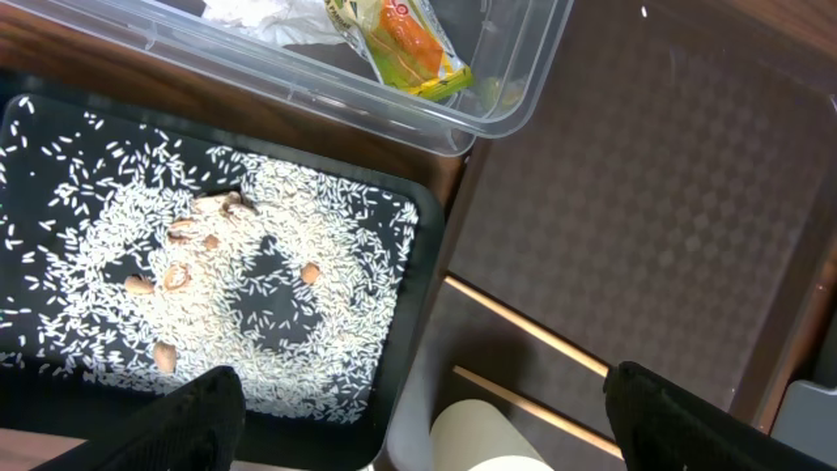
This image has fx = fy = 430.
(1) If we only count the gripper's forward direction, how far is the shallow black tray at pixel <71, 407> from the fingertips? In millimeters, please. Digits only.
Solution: 113
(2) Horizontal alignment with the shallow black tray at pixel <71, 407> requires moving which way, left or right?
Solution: left
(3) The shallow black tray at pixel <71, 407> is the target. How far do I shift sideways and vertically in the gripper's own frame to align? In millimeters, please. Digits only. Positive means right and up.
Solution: [-213, -134]
